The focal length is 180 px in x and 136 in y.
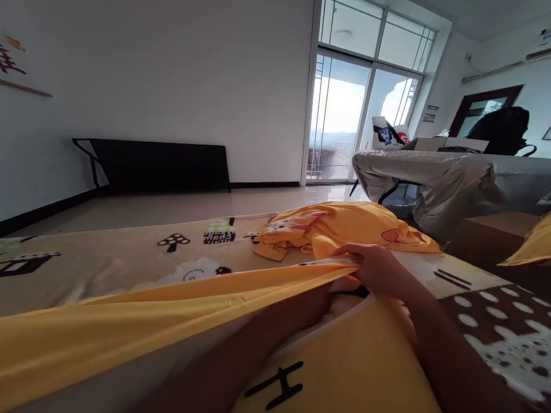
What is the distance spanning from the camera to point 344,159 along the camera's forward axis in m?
4.381

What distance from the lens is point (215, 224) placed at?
796 millimetres

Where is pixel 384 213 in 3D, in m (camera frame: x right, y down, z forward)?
(0.371, 0.032, 0.578)

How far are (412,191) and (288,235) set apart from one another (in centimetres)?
211.4

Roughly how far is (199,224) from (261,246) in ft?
1.126

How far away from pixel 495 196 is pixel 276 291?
113.9 centimetres

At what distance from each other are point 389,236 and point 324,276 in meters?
0.407

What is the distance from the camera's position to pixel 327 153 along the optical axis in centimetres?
290.1

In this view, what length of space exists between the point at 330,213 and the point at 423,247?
33.4 cm

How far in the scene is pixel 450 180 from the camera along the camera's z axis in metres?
0.785

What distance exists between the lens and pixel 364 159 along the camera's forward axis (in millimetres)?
1365

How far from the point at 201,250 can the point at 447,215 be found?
1.188 m

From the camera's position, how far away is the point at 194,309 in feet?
0.705

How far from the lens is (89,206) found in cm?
195.7

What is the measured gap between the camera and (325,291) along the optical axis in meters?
0.253

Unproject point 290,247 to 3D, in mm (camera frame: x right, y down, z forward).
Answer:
(48, 169, 577)

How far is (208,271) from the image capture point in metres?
0.509

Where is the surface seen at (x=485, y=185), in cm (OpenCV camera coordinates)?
(94.8, -12.3, 68.0)
